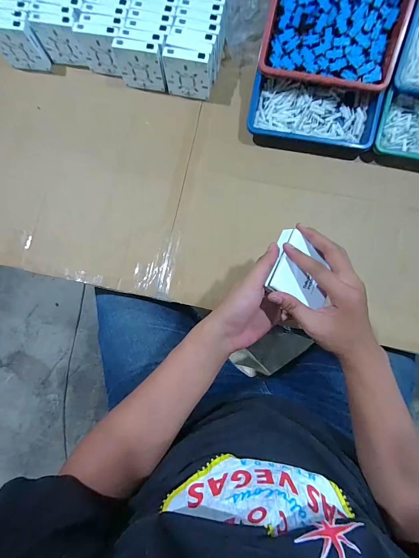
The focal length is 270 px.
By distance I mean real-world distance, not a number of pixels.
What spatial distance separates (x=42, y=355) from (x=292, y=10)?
1406 mm

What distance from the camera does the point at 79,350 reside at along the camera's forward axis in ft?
4.021

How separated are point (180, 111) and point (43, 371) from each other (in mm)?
1190

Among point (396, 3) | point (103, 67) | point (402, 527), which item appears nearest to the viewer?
point (402, 527)

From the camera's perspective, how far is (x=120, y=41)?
0.491 metres

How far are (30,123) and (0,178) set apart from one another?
0.131 metres

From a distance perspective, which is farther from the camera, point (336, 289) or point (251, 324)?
point (251, 324)

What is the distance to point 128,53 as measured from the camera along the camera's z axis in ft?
1.660

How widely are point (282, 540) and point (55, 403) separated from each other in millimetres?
1260

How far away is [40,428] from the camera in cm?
118.4

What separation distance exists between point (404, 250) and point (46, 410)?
4.626 feet

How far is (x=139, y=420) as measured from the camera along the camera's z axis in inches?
12.98

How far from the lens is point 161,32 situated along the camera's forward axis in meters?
0.493

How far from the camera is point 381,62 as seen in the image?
1.594 feet

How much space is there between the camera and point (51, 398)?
119.0cm

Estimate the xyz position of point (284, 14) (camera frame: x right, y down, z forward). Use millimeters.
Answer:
(132, -467, 483)

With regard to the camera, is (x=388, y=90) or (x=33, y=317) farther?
(x=33, y=317)

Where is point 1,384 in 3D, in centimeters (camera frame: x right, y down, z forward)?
(-90.4, 45.9, 118.9)

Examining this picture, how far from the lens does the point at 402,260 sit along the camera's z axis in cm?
50.8

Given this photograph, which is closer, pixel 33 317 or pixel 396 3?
pixel 396 3

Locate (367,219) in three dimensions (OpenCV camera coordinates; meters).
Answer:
(0.299, -0.113, 0.517)

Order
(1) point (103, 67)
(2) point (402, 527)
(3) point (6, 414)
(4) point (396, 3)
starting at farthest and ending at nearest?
(3) point (6, 414) > (1) point (103, 67) > (4) point (396, 3) > (2) point (402, 527)

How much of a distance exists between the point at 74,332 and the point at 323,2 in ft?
4.333
